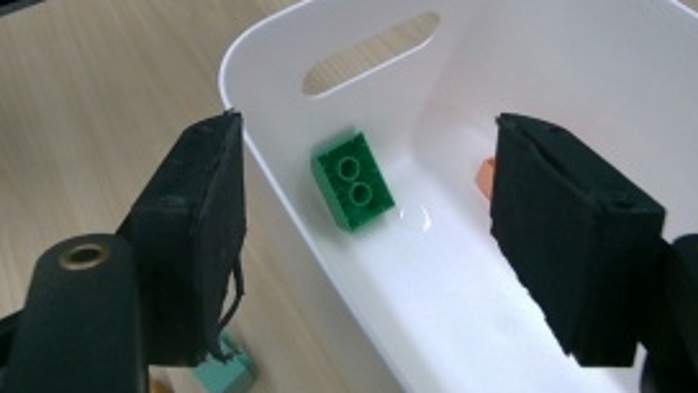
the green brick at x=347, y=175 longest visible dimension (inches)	2
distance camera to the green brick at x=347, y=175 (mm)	310
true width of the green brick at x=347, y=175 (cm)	3
